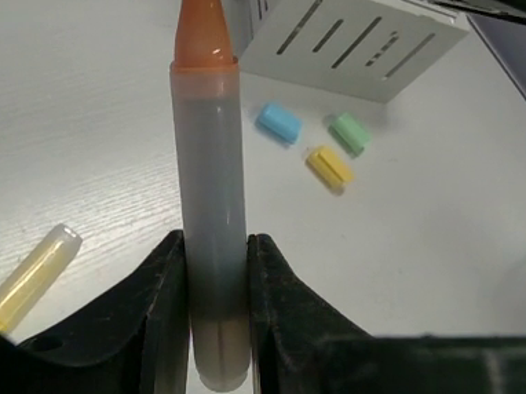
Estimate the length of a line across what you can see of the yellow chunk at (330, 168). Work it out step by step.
Physical size ~ 4.7 cm
Endpoints: (313, 150), (346, 186)
Size in pixels = sqrt((346 - 313)**2 + (186 - 150)**2) = 49 px
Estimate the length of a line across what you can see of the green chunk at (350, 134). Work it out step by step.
Physical size ~ 4.3 cm
Endpoints: (333, 118), (364, 148)
Size in pixels = sqrt((364 - 333)**2 + (148 - 118)**2) = 43 px
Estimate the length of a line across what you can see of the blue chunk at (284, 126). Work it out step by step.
Physical size ~ 4.4 cm
Endpoints: (261, 110), (299, 137)
Size in pixels = sqrt((299 - 261)**2 + (137 - 110)**2) = 47 px
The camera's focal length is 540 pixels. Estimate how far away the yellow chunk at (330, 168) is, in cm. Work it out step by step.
Depth = focal length * physical size / size in pixels = 540 * 4.7 / 49 = 51.8 cm
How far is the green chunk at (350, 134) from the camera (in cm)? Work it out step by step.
Depth = focal length * physical size / size in pixels = 540 * 4.3 / 43 = 54.0 cm
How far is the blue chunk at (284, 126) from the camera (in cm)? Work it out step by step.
Depth = focal length * physical size / size in pixels = 540 * 4.4 / 47 = 50.6 cm
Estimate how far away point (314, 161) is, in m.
0.511
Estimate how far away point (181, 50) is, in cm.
10.6
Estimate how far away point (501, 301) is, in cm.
54.6
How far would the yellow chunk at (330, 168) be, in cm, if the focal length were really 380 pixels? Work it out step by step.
Depth = focal length * physical size / size in pixels = 380 * 4.7 / 49 = 36.4 cm
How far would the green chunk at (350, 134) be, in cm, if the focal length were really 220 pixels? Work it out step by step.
Depth = focal length * physical size / size in pixels = 220 * 4.3 / 43 = 22.0 cm
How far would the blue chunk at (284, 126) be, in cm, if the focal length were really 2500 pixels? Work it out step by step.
Depth = focal length * physical size / size in pixels = 2500 * 4.4 / 47 = 234.0 cm
